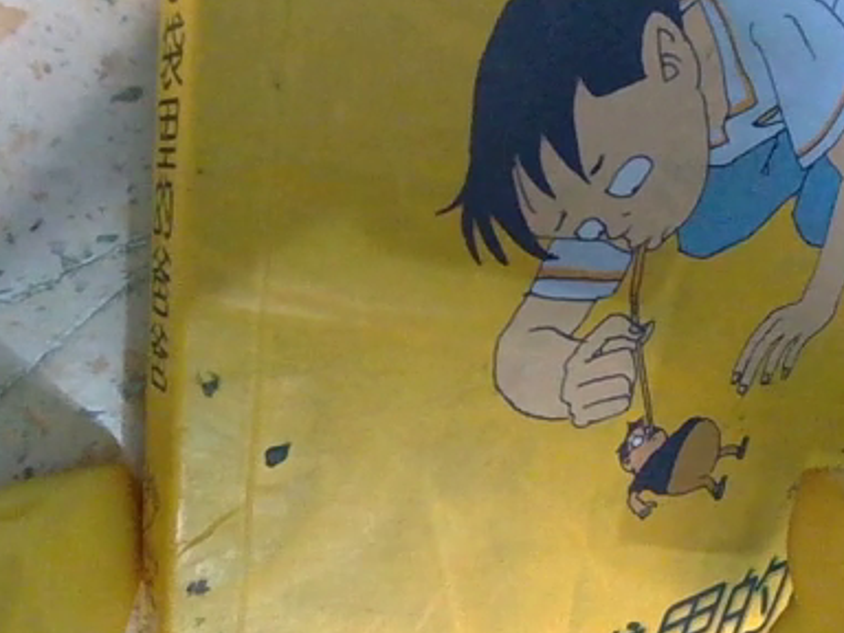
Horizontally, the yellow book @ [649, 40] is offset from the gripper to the right.
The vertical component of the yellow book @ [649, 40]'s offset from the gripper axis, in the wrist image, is 4.5 cm up.
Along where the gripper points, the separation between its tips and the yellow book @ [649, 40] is 2.5 cm.
